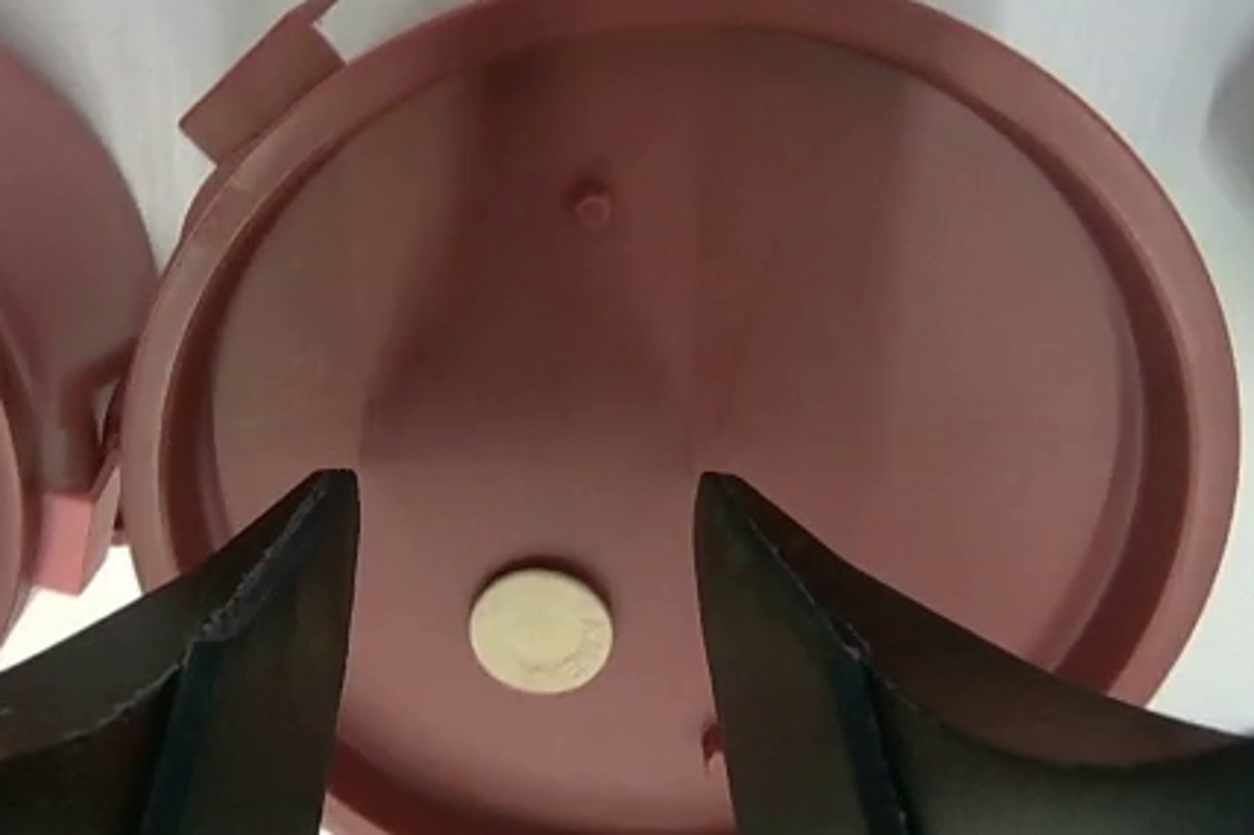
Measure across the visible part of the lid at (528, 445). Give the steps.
Physical size ≈ 14.3 cm
Endpoints: (124, 445), (1234, 445)
Apparent size = 1234 - 124 = 1110 px
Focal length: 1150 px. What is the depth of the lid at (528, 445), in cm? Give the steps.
Depth = focal length * physical size / apparent size = 1150 * 14.3 / 1110 = 14.8 cm
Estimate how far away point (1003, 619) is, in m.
0.164
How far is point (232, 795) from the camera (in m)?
0.090
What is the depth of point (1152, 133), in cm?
22.8
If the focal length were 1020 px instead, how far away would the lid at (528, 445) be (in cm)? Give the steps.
Depth = focal length * physical size / apparent size = 1020 * 14.3 / 1110 = 13.1 cm
